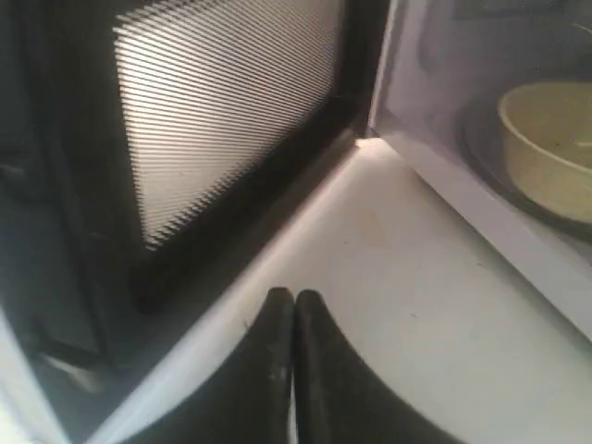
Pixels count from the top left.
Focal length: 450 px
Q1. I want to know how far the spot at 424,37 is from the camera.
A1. 39.4 cm from the camera.

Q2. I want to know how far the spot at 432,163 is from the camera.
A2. 38.7 cm from the camera.

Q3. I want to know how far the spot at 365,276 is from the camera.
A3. 32.9 cm from the camera.

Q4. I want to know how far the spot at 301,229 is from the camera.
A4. 36.1 cm from the camera.

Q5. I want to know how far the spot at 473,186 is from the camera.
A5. 34.7 cm from the camera.

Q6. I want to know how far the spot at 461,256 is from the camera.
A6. 35.5 cm from the camera.

